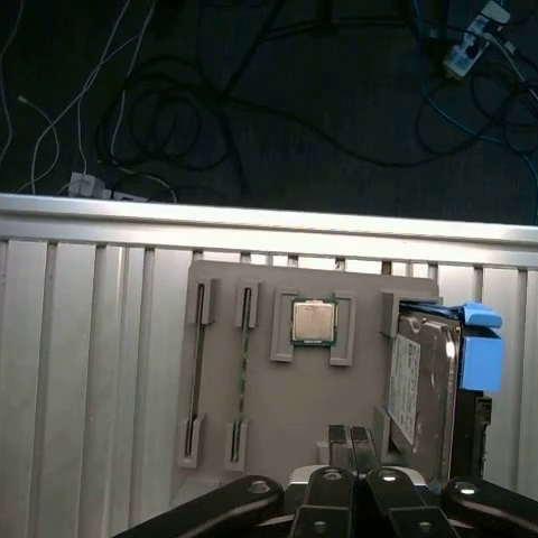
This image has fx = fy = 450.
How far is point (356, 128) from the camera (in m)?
1.219
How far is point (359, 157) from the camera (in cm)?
121.7
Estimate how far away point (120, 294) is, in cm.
36.4
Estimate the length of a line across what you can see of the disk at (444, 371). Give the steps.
Physical span ≈ 9.2 cm
Edge pixels: (434, 484), (451, 308)
Span in the image = √((451 - 434)² + (484 - 308)²) = 177 px
